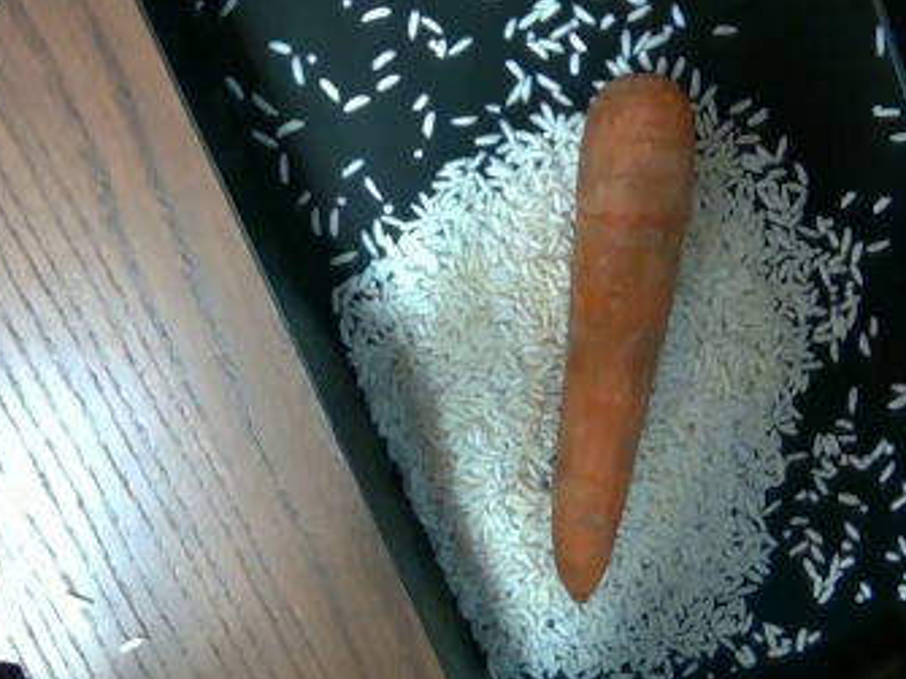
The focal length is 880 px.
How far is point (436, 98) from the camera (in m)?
0.219
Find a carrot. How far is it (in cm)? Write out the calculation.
Pixel: (639, 139)
Opposite edges: (595, 585), (646, 76)
Span in the image = √((646 - 595)² + (585 - 76)²) = 512 px
Actual span ≈ 12.6 cm
Depth = focal length · actual span / span in the image = 880 · 12.6 / 512 = 21.7 cm
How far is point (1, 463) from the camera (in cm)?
21.9
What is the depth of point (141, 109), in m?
0.212
